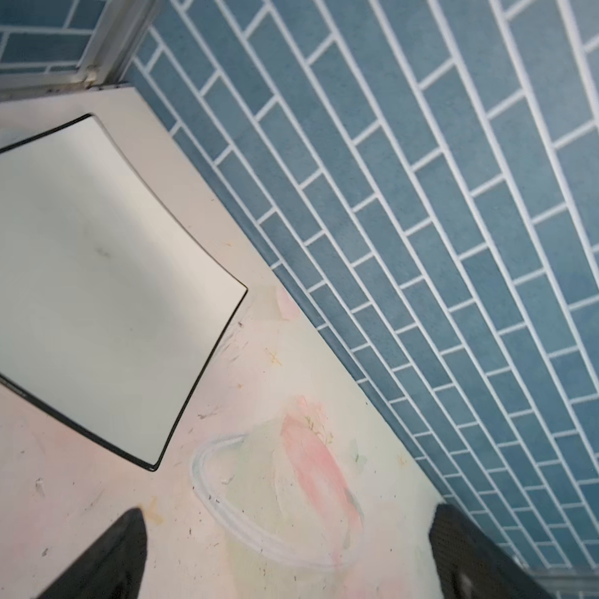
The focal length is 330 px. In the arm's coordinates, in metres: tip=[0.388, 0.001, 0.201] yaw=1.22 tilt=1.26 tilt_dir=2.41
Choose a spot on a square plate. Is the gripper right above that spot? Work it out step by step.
Square plate: pixel (29, 269)
Going straight down, the gripper lands at: (36, 557)
Gap right in the picture: about -0.068 m
Gap up in the picture: about 0.166 m
Picture right, in the arm's axes = (cos(yaw), sin(yaw)) = (cos(1.22), sin(1.22)) = (0.344, 0.939)
Picture up, in the arm's axes = (-sin(yaw), cos(yaw)) = (-0.939, 0.344)
Move = gap right * picture right + gap up * picture up = -0.068 * (0.344, 0.939) + 0.166 * (-0.939, 0.344) = (-0.179, -0.007) m
Target = tip + move = (0.388, 0.001) + (-0.179, -0.007) = (0.209, -0.006) m
Distance to move = sqrt((-0.179)^2 + (-0.007)^2) = 0.179 m
Lined up (within 0.02 m)? 0.179 >= 0.02, so no
